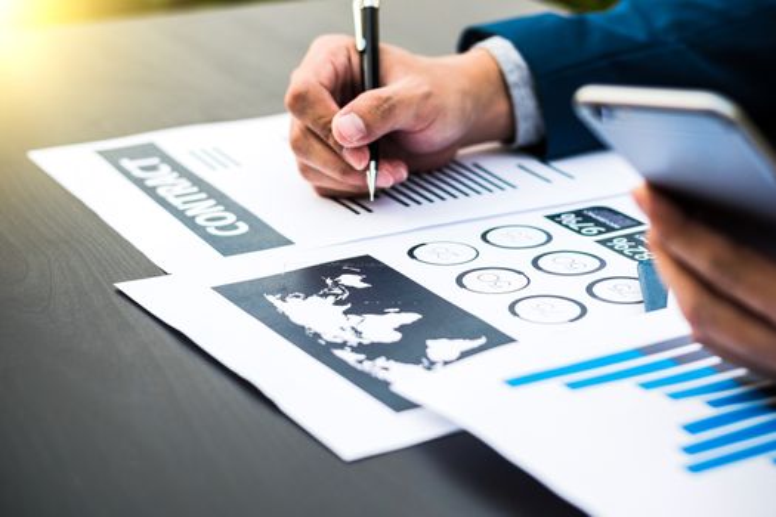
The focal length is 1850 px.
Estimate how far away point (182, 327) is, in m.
0.710
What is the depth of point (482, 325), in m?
0.713
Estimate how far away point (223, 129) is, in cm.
92.7
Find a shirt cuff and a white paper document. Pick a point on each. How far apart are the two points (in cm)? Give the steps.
Shirt cuff: pixel (518, 90), depth: about 90.1 cm
White paper document: pixel (278, 204), depth: about 83.3 cm
Difference across the image: about 12.6 cm
Depth difference = 90.1 - 83.3 = 6.8 cm
Straight-line distance = sqrt(difference across the image^2 + depth difference^2) = sqrt(12.6^2 + 6.8^2) = 14.3 cm
